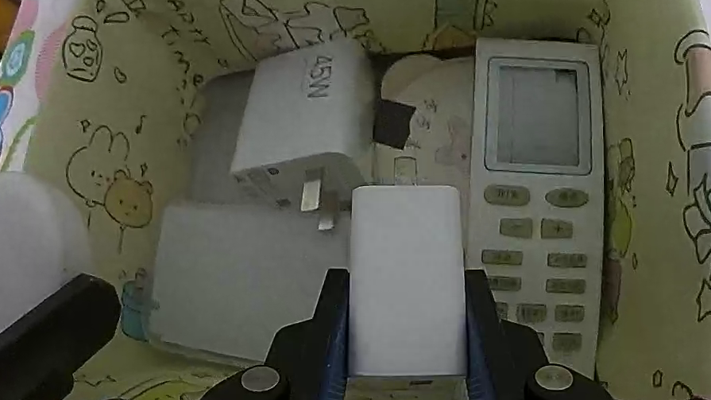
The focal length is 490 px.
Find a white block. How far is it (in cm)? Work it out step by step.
Position in the image: (406, 277)
Edges: (349, 282), (464, 282)
Span in the image = 464 − 349 = 115 px
Physical span ≈ 2.5 cm
Depth = focal length × physical span / span in the image = 490 × 2.5 / 115 = 10.7 cm
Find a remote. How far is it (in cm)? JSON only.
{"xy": [539, 175], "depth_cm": 14.9}
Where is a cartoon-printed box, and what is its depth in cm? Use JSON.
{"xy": [646, 0], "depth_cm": 10.9}
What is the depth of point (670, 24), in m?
0.097
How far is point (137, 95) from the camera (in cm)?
17.0
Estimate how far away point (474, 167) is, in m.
0.152
